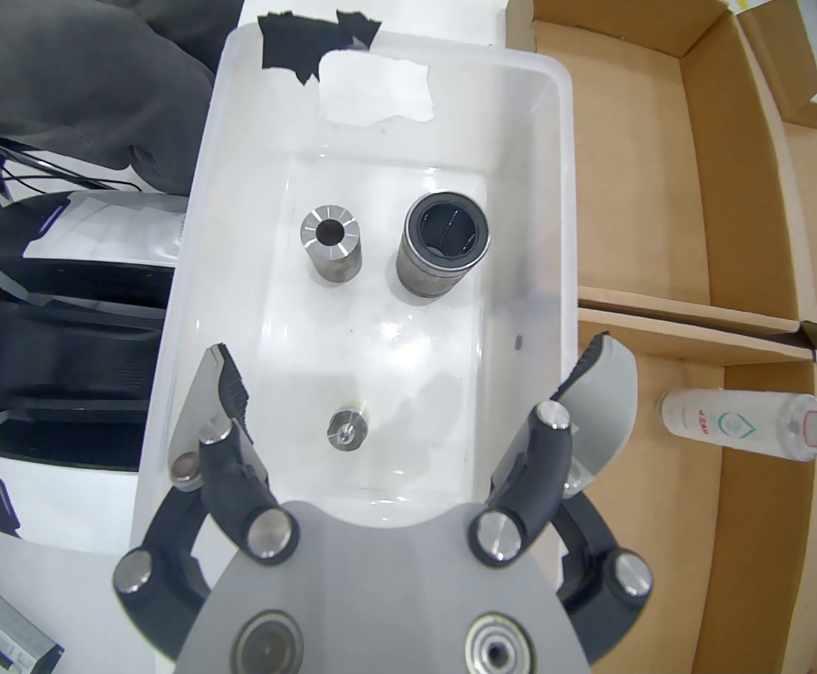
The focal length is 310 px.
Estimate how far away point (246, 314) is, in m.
0.228
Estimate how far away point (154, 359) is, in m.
0.512
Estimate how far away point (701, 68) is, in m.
0.270
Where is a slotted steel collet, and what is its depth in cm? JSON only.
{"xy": [332, 247], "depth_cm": 19.2}
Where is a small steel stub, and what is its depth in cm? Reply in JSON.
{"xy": [349, 429], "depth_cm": 18.0}
